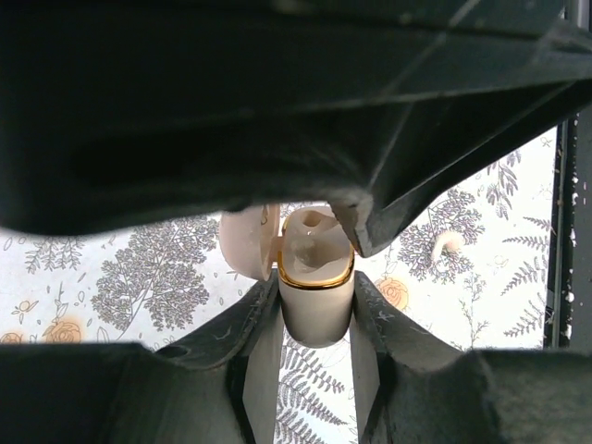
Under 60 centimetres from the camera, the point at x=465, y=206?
Yes
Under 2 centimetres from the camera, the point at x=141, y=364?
No
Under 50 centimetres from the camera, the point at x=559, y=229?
Yes
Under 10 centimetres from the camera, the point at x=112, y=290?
No
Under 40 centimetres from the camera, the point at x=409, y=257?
Yes
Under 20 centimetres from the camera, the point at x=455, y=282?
No
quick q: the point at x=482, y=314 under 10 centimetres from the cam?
No
